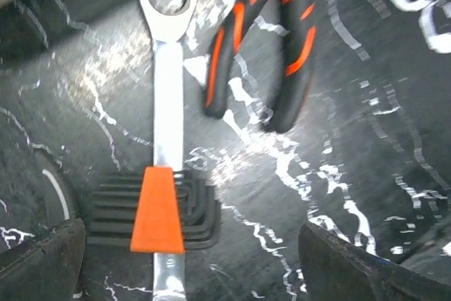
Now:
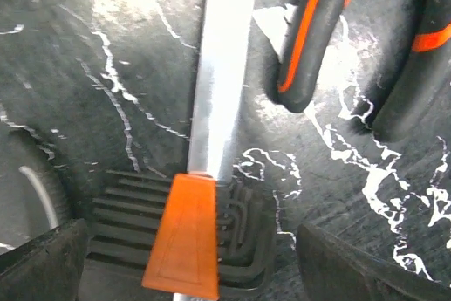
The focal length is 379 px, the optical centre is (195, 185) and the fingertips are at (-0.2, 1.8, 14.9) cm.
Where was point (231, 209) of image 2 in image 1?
[185, 186]
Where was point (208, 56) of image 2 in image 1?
[159, 89]
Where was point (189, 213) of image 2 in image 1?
[157, 192]
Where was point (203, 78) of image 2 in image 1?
[157, 103]
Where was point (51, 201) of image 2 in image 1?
[64, 196]
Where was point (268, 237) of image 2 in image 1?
[213, 203]
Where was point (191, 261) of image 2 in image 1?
[162, 225]
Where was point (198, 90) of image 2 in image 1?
[155, 112]
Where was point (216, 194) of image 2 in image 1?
[174, 177]
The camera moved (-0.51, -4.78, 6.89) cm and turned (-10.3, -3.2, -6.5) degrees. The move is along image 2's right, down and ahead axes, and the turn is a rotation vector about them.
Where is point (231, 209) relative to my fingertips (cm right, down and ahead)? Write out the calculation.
Match in image 1: (185, 186)
Lens distortion: small
Without the rotation = (185, 186) rotated by (10.3, 3.2, 6.5) degrees = (210, 117)
Shift in y = 117 - 209 = -92 px
Pixels from centre = 117 - 185 = -68 px
Depth = (focal length * move down - pixels from centre * move ahead) / shift = (379 * (-4.78) - (-68) * 6.89) / (-92) = (-1811.62 - (-468.52)) / (-92) = -1343.1 / (-92) = 14.6 cm
Right of the camera = (x - centre x) * depth / focal length = (231 - 195) * 14.6 / 379 = 1.4 cm
Down from the camera = (y - centre y) * depth / focal length = (209 - 185) * 14.6 / 379 = 0.9 cm
Offset = (right, down, depth) - fingertips = (1.4, 0.9, 14.6) - (-0.2, 1.8, 14.9) = (1.6, -0.9, -0.3) cm
Would the fingertips close on that exact spot? yes
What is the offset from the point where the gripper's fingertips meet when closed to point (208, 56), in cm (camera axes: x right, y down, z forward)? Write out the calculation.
Match in image 1: (159, 89)
Lens distortion: small
Without the rotation = (159, 89) rotated by (10.3, 3.2, 6.5) degrees = (194, 10)
Shift in y = 10 - 56 = -46 px
Pixels from centre = 10 - 185 = -175 px
Depth = (focal length * move down - pixels from centre * move ahead) / shift = (379 * (-4.78) - (-175) * 6.89) / (-46) = (-1811.62 - (-1205.75)) / (-46) = -605.87 / (-46) = 13.2 cm
Right of the camera = (x - centre x) * depth / focal length = (208 - 195) * 13.2 / 379 = 0.5 cm
Down from the camera = (y - centre y) * depth / focal length = (56 - 185) * 13.2 / 379 = -4.5 cm
Offset = (right, down, depth) - fingertips = (0.5, -4.5, 13.2) - (-0.2, 1.8, 14.9) = (0.7, -6.3, -1.7) cm
Would the fingertips close on that exact spot? no
